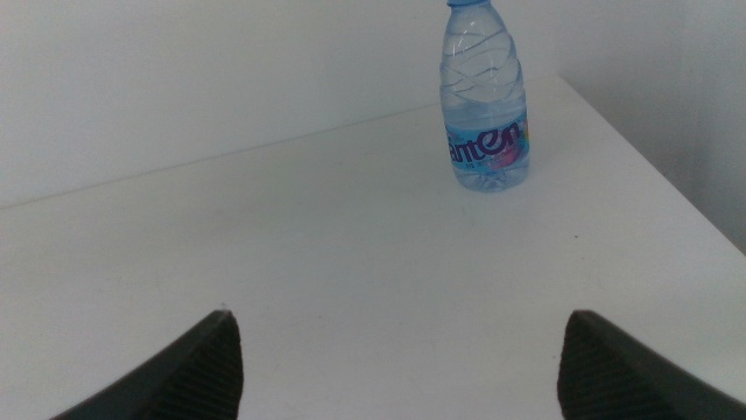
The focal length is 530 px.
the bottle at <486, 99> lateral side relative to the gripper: Right.
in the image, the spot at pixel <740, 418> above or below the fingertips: Below.
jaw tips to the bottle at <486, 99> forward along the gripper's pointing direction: 12 inches.
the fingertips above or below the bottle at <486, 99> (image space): Below.
